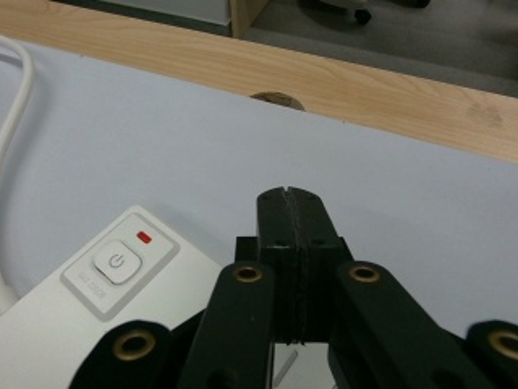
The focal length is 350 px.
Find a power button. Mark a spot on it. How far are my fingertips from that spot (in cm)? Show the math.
Where the fingertips would meet: at (282, 221), depth ≈ 11.2 cm
Power button: at (115, 261), depth ≈ 13.4 cm
Ahead = object depth - fingertip depth = 13.4 - 11.2 = 2.2 cm
Right of the fingertips ≈ -6.2 cm
Down from the fingertips ≈ 1.7 cm
Total distance = √(ahead² + right² + down²) = √(2.2² + (-6.2)² + 1.7²) = 6.8 cm
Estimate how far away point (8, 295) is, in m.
0.144
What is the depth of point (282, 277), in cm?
8.0
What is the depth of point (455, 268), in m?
0.160
